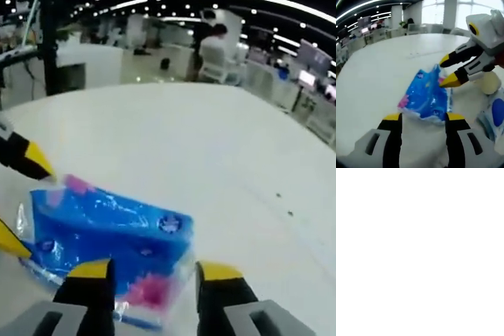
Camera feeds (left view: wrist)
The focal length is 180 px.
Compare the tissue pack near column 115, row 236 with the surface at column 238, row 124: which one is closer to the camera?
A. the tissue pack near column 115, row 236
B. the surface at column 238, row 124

A

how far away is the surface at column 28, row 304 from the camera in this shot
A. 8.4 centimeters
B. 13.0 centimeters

A

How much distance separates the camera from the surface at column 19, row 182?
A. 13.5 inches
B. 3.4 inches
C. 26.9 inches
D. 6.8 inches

D

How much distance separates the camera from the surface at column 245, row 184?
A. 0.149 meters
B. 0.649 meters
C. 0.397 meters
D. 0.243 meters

D

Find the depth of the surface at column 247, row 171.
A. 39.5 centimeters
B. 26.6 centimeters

B

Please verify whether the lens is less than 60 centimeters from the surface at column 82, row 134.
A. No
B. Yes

B

